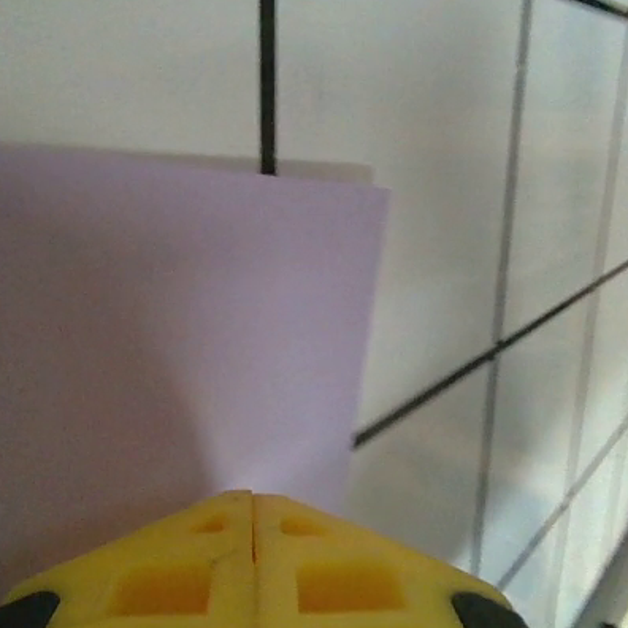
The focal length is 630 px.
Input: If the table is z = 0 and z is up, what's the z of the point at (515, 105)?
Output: About 0.0 centimetres
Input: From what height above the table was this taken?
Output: About 6.8 centimetres
